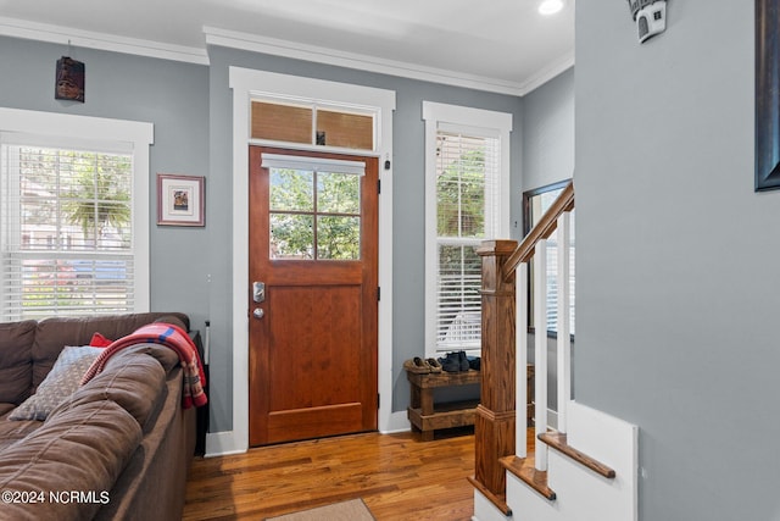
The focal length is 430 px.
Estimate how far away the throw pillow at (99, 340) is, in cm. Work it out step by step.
Endpoints: (92, 334), (111, 344)
Real span ≈ 11.8 cm
Span in the image = √((111 - 92)² + (344 - 334)²) = 21 px
Depth = focal length × real span / span in the image = 430 × 11.8 / 21 = 241.6 cm
